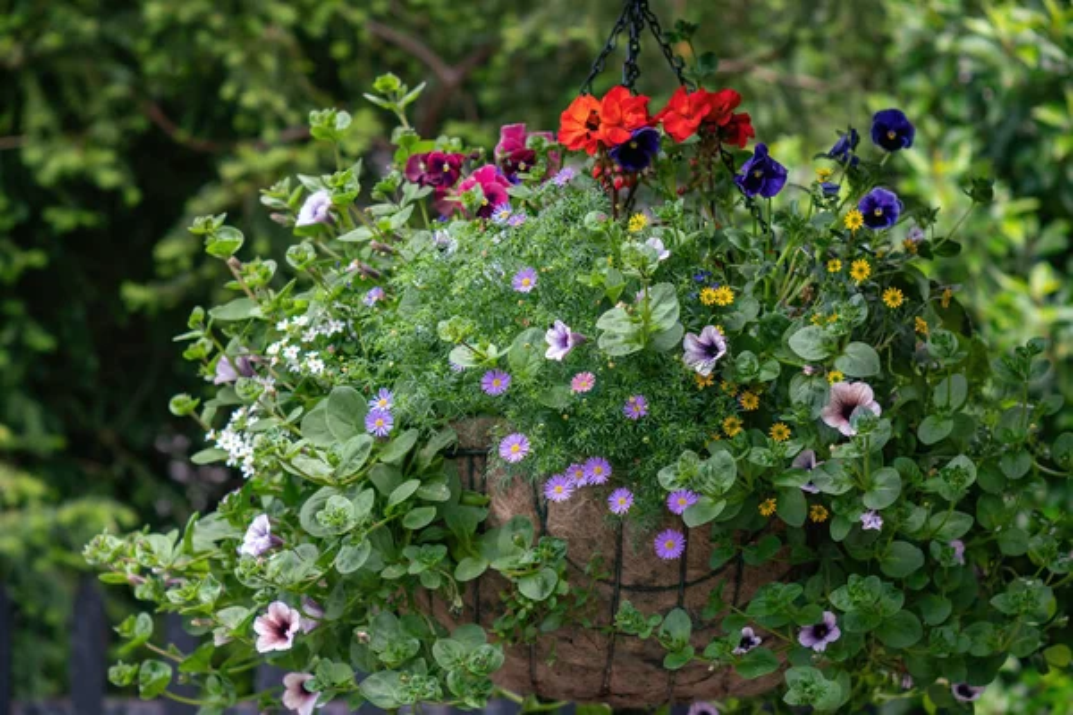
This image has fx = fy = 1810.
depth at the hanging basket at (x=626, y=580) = 1.5 meters
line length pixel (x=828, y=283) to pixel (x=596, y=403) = 0.2 meters
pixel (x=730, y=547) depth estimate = 1.5 meters
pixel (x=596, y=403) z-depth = 1.4 meters
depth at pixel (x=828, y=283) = 1.5 meters
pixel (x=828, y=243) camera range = 1.5 meters
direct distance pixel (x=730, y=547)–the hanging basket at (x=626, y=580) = 0.1 meters
